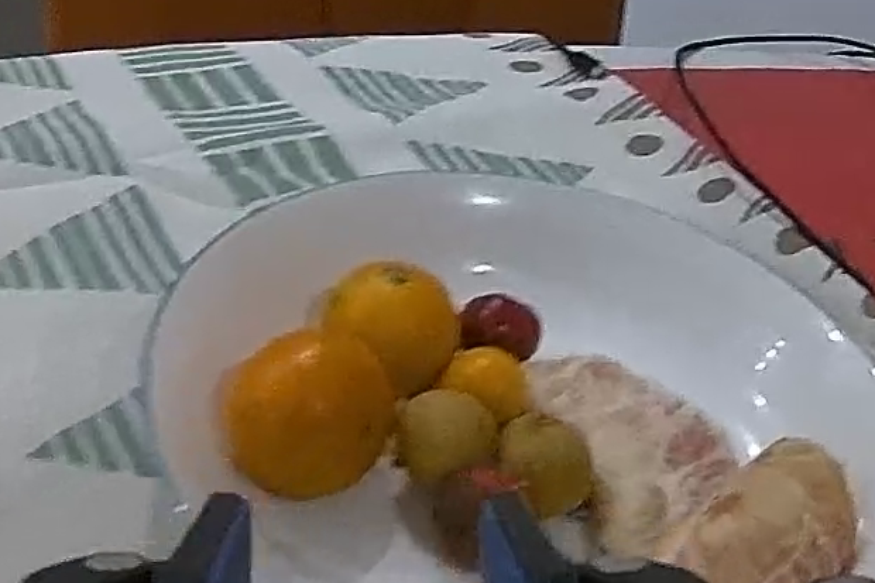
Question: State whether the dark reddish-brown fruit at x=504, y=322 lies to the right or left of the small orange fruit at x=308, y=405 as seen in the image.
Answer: right

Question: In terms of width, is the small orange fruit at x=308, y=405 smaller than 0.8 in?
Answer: nope

